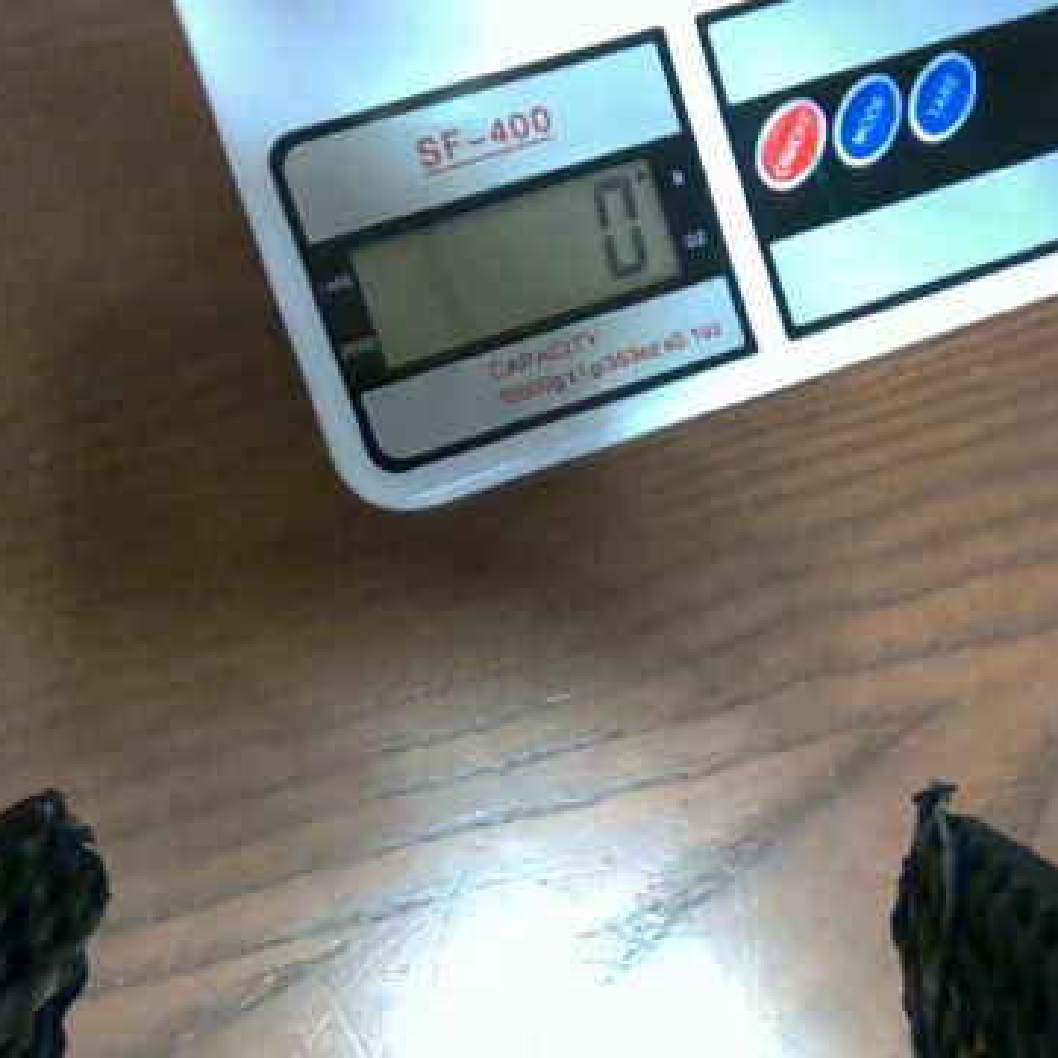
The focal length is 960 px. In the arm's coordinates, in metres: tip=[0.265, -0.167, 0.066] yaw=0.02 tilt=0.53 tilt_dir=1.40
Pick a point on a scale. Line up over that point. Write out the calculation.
Scale: pixel (627, 207)
Where the gripper would land: (453, 749)
Gap right in the picture ≈ 0.026 m
Gap up in the picture ≈ 0.092 m
Picture right, in the arm's axes = (cos(yaw), sin(yaw)) = (cos(0.02), sin(0.02)) = (1.000, 0.020)
Picture up, in the arm's axes = (-sin(yaw), cos(yaw)) = (-0.020, 1.000)
Move = gap right · picture right + gap up · picture up = 0.026 · (1.000, 0.020) + 0.092 · (-0.020, 1.000) = (0.024, 0.093) m
Target = tip + move = (0.265, -0.167) + (0.024, 0.093) = (0.289, -0.074) m
Length of the move = √(0.024² + 0.093²) = 0.096 m
Lined up before moving (within 0.02 m)? 0.096 ≥ 0.02, so no
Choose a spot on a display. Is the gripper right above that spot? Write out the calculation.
Display: pixel (562, 248)
Where the gripper would land: (453, 749)
Gap right in the picture ≈ 0.015 m
Gap up in the picture ≈ 0.084 m
Picture right, in the arm's axes = (cos(yaw), sin(yaw)) = (cos(0.02), sin(0.02)) = (1.000, 0.020)
Picture up, in the arm's axes = (-sin(yaw), cos(yaw)) = (-0.020, 1.000)
Move = gap right · picture right + gap up · picture up = 0.015 · (1.000, 0.020) + 0.084 · (-0.020, 1.000) = (0.013, 0.084) m
Target = tip + move = (0.265, -0.167) + (0.013, 0.084) = (0.278, -0.083) m
Length of the move = √(0.013² + 0.084²) = 0.085 m
Lined up (within 0.02 m)? 0.085 ≥ 0.02, so no
